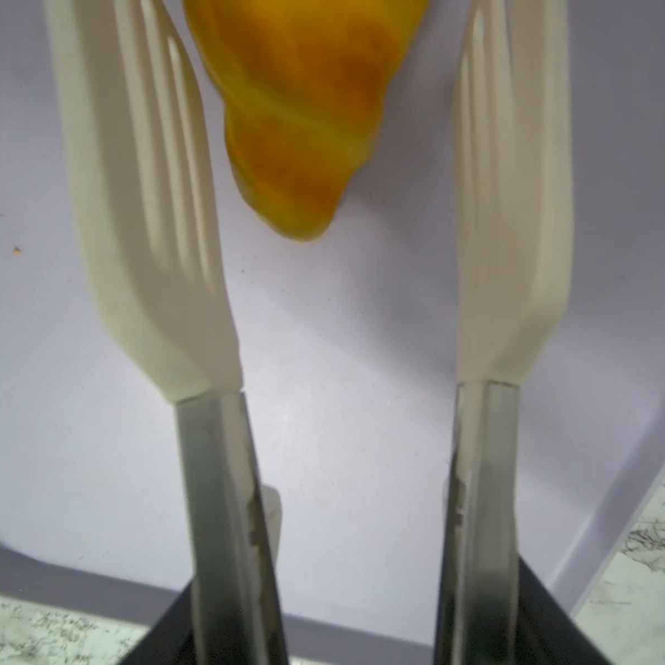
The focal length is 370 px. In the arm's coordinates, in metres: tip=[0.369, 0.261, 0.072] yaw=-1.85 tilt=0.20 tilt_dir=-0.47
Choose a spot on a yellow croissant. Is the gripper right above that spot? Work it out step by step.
Yellow croissant: at (303, 61)
Going straight down, the gripper lands at: (358, 418)
Offset right in the picture ≈ -0.011 m
Offset up in the picture ≈ 0.102 m
Picture right, in the arm's axes = (cos(yaw), sin(yaw)) = (cos(-1.85), sin(-1.85)) = (-0.276, -0.961)
Picture up, in the arm's axes = (-sin(yaw), cos(yaw)) = (0.961, -0.276)
Move = offset right · picture right + offset up · picture up = -0.011 · (-0.276, -0.961) + 0.102 · (0.961, -0.276) = (0.101, -0.018) m
New position = tip + move = (0.369, 0.261) + (0.101, -0.018) = (0.470, 0.243) m
Length of the move = √(0.101² + (-0.018)²) = 0.103 m
Lined up (within 0.02 m)? 0.103 ≥ 0.02, so no
